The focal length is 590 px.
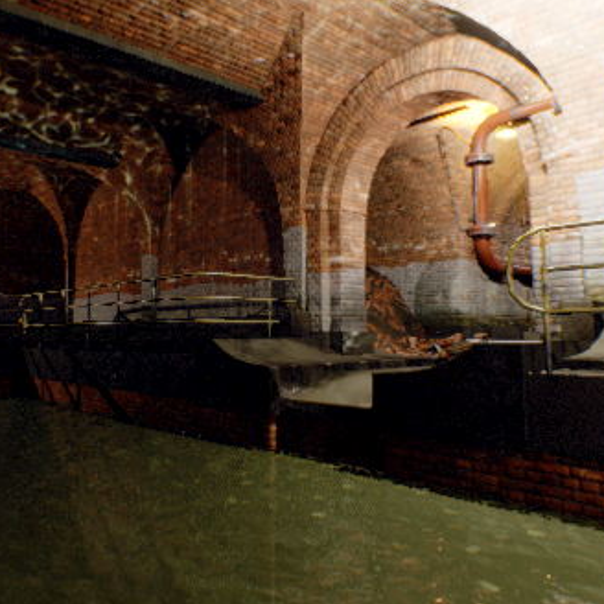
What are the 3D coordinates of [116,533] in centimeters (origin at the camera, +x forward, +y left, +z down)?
(1061, 342, 419)

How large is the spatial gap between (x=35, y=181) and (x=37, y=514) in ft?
28.7

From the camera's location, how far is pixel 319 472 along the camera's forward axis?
7564mm

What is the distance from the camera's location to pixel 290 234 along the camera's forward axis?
1067cm

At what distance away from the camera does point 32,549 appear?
1277cm

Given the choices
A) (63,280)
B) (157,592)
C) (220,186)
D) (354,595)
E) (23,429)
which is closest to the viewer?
(354,595)

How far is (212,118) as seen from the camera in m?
10.8

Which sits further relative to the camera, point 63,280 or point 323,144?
point 63,280

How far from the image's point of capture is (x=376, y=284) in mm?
15288

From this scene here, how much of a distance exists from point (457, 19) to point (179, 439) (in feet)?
22.9

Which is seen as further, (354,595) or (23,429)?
(23,429)

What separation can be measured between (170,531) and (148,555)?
2.81ft

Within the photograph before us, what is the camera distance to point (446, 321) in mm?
14563

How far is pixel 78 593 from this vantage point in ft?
35.7

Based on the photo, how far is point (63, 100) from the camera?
1063 centimetres

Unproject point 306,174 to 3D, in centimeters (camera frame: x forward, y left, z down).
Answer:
(1046, -3, -229)

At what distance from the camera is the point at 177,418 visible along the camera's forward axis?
9.41 metres

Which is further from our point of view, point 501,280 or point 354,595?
point 501,280

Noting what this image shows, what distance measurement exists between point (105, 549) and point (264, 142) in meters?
8.09

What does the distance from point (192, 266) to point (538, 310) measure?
29.1 feet

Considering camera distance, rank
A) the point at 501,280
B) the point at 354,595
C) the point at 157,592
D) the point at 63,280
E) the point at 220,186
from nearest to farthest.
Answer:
the point at 354,595, the point at 501,280, the point at 157,592, the point at 220,186, the point at 63,280

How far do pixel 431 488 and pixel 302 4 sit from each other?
625 centimetres

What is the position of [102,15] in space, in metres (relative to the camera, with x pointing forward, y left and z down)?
(7.37, 2.64, -3.76)
